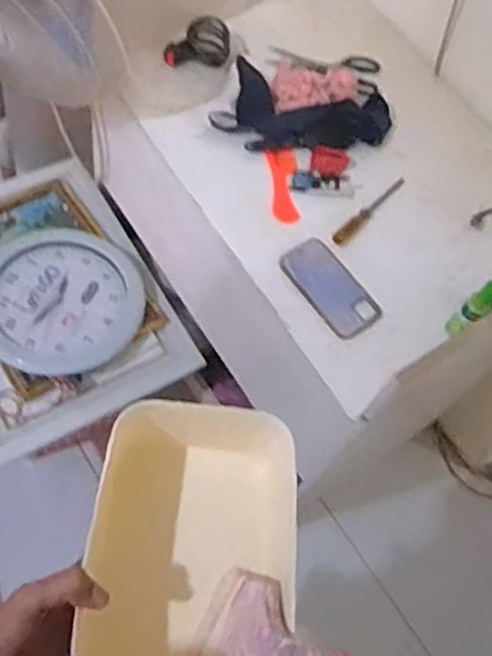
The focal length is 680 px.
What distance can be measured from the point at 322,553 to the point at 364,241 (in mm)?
826

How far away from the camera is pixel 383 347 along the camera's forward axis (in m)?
0.918

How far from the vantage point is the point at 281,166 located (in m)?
1.035

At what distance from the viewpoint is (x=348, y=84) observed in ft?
3.629

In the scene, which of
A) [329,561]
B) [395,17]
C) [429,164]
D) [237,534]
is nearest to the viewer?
[237,534]

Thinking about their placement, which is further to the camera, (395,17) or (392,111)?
(395,17)

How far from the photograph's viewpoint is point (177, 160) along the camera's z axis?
3.362 feet

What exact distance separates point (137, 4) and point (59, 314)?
53.3 cm

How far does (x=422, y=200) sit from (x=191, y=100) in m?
0.396

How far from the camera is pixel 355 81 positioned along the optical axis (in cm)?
112.1

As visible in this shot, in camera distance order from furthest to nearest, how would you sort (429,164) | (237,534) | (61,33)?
(429,164), (61,33), (237,534)

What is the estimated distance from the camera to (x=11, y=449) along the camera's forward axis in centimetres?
113.1

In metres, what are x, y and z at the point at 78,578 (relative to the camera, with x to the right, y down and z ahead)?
(-0.104, 0.155, 0.428)

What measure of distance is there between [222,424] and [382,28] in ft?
3.322

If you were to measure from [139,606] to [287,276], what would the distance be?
0.538 m

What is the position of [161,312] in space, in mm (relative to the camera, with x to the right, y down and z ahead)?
(-159, -30, 1277)

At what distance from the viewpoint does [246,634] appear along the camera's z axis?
0.462 m

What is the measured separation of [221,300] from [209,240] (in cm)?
10.8

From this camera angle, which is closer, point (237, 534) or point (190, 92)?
point (237, 534)

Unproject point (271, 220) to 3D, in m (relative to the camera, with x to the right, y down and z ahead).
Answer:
(0.037, -0.159, 0.996)

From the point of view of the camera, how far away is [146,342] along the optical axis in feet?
4.065

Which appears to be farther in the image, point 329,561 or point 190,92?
point 329,561

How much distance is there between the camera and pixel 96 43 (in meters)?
1.007
